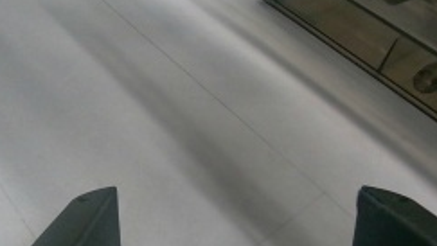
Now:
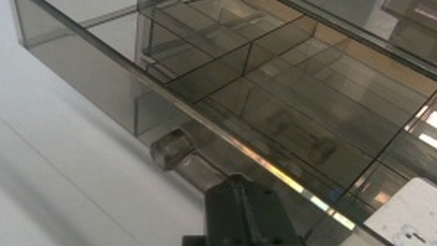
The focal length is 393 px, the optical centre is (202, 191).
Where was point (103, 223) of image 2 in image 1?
[233, 127]
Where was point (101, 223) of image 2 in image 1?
[231, 127]
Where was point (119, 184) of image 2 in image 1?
[249, 85]
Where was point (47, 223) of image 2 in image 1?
[168, 121]
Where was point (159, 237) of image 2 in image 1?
[301, 149]
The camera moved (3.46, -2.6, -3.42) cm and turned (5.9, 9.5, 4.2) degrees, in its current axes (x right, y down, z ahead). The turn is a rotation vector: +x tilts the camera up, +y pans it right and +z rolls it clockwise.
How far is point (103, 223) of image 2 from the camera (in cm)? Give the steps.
In image 1: (233, 127)
Lens distortion: small
Corrected for the turn = (233, 127) rotated by (-5.9, -9.5, -4.2) degrees = (164, 168)
Disparity in x = 164 - 103 = 61 px
Pixels from centre = 164 - 202 = -38 px
Depth = (focal length × move right - pixels from centre × move ahead) / disparity = (393 × 3.46 - (-38) × (-3.42)) / 61 = (1359.78 - 129.96) / 61 = 1229.82 / 61 = 20.2 cm
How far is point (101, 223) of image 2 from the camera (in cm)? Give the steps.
In image 1: (231, 127)
Lens distortion: small
Corrected for the turn = (231, 127) rotated by (-5.9, -9.5, -4.2) degrees = (162, 168)
Disparity in x = 162 - 101 = 61 px
Pixels from centre = 162 - 202 = -40 px
Depth = (focal length × move right - pixels from centre × move ahead) / disparity = (393 × 3.46 - (-40) × (-3.42)) / 61 = (1359.78 - 136.8) / 61 = 1222.98 / 61 = 20.0 cm
